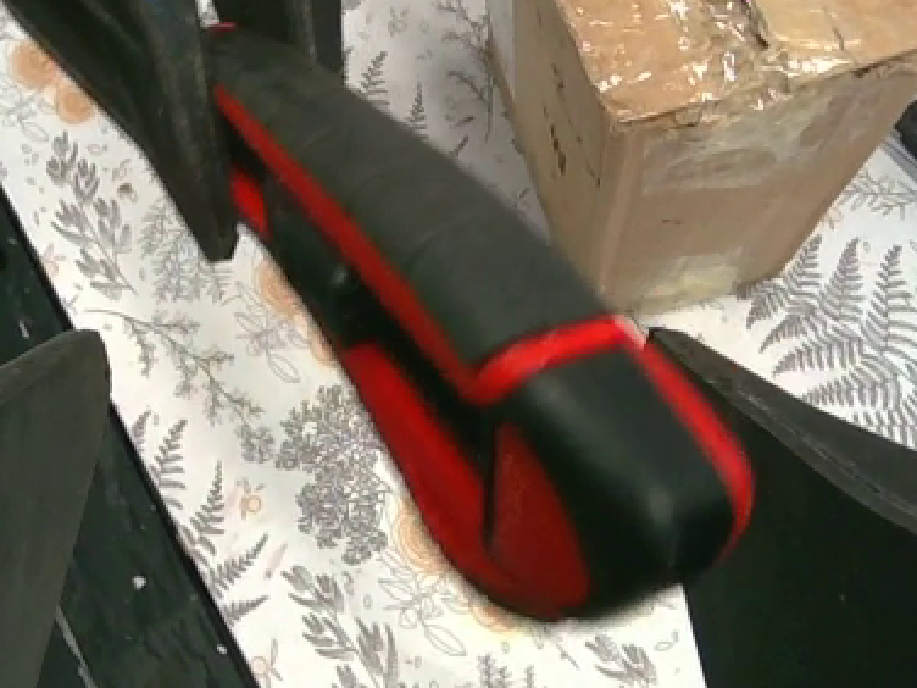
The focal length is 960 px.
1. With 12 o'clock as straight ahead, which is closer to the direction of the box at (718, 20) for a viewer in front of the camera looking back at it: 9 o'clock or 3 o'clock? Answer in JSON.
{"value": "9 o'clock"}
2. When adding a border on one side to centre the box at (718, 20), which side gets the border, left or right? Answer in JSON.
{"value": "right"}
